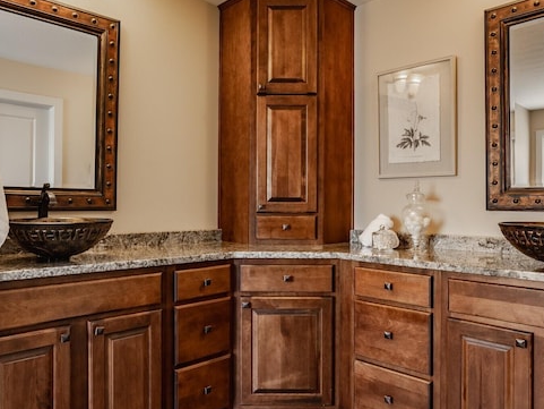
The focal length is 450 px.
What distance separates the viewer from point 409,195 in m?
2.50

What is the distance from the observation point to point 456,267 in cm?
181

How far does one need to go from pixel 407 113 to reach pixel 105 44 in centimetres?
174

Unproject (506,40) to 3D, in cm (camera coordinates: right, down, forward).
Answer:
(120, -84, 219)

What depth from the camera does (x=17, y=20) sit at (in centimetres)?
223

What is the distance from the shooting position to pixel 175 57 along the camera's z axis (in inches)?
110

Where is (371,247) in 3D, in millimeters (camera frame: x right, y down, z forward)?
(574, 247, 2528)

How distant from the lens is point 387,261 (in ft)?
6.76

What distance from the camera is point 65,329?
1.81 metres

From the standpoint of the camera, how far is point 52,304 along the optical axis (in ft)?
5.83

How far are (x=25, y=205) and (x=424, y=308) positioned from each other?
1.92 meters

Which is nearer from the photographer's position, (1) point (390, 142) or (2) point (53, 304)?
(2) point (53, 304)

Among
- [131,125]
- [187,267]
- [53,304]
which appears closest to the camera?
[53,304]

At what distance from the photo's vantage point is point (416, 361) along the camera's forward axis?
197cm

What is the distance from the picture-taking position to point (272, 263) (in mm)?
2328

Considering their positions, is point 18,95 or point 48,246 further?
point 18,95

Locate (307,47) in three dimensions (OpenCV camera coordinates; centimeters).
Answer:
(21, -95, 267)

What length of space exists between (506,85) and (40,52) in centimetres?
234

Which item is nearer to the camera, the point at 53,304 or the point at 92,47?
the point at 53,304

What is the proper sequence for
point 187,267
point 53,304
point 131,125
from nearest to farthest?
point 53,304 < point 187,267 < point 131,125

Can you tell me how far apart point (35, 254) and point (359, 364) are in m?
1.56

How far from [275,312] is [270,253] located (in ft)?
1.00

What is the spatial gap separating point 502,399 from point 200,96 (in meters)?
2.33
